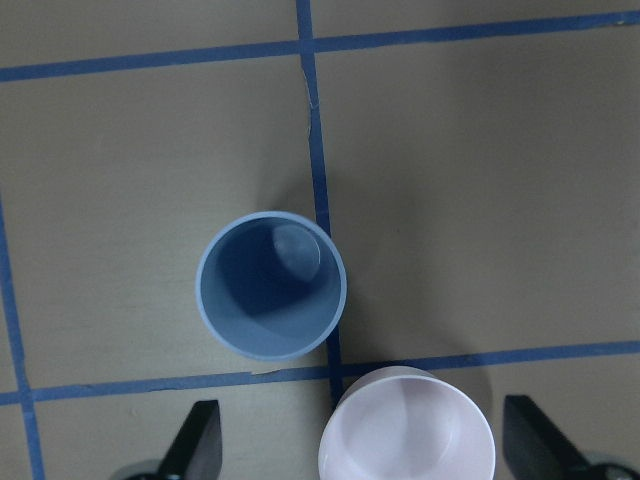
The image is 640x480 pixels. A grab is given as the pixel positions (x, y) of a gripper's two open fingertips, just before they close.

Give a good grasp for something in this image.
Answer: [[206, 241], [345, 313]]

